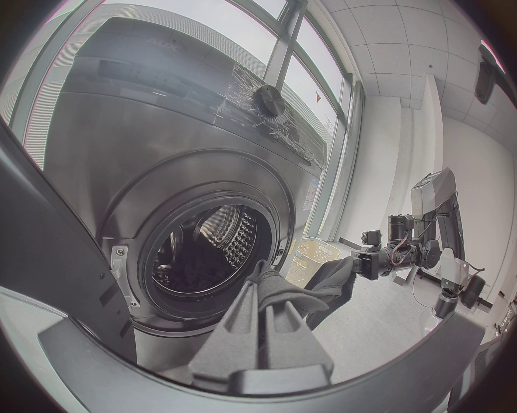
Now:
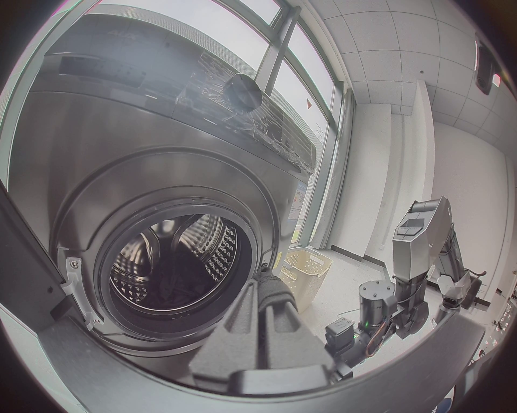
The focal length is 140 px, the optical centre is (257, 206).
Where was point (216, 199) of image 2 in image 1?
[246, 192]
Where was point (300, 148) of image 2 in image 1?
[314, 147]
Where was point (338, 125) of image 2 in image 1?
[347, 118]
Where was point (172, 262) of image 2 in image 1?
[195, 250]
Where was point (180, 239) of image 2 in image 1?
[200, 229]
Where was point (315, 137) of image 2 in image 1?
[324, 129]
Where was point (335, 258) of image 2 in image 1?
[343, 250]
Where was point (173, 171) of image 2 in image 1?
[214, 169]
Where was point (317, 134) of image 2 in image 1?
[325, 126]
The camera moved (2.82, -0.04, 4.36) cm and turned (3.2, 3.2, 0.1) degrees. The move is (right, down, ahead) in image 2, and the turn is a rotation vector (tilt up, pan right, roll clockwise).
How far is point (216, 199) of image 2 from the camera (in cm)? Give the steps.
In image 1: (246, 192)
Lens distortion: small
Without the rotation = (246, 192) rotated by (-3.2, -3.2, -0.1) degrees = (238, 200)
Disparity in x = 238 - 216 = 22 px
Pixels from centre = 238 - 257 = -19 px
Depth = (focal length · move right - pixels from centre · move ahead) / disparity = (140 · 2.82 - (-19) · 4.36) / 22 = (394.8 - (-82.84)) / 22 = 477.64 / 22 = 21.7 cm
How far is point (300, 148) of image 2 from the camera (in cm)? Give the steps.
In image 1: (314, 147)
Lens distortion: too large to triangulate
Depth ≈ 30.7 cm
